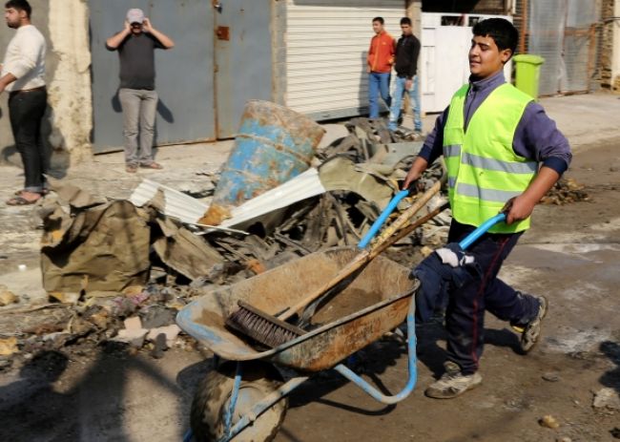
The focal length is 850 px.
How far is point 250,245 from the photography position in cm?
661

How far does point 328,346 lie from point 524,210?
1.22 metres

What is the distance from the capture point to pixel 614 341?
5.48m

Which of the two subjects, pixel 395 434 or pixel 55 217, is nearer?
pixel 395 434

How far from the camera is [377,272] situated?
4.68 m

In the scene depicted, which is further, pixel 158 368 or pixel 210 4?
pixel 210 4

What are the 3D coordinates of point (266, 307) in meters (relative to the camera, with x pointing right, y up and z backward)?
(-0.23, -0.46, -4.46)

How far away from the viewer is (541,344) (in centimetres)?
545

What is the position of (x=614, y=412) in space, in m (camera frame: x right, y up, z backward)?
(1.62, -1.02, -4.49)

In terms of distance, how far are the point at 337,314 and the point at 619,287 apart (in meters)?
2.81

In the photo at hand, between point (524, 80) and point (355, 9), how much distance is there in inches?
131

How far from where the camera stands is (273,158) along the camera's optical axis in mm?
7414

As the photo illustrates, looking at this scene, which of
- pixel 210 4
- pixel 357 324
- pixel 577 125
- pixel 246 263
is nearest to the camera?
pixel 357 324

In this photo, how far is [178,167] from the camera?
1036 centimetres

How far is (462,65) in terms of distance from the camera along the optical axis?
16.6m

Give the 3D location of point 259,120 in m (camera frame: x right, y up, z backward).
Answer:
(-0.44, 0.89, -7.51)

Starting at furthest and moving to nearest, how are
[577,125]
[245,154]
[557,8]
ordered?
[557,8], [577,125], [245,154]

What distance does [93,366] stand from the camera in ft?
16.5

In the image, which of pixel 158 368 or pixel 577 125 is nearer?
pixel 158 368

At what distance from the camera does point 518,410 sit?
4.57 meters

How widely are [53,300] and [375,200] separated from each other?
2932 millimetres

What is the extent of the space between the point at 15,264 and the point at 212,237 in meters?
1.69

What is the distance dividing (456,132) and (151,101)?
600 cm
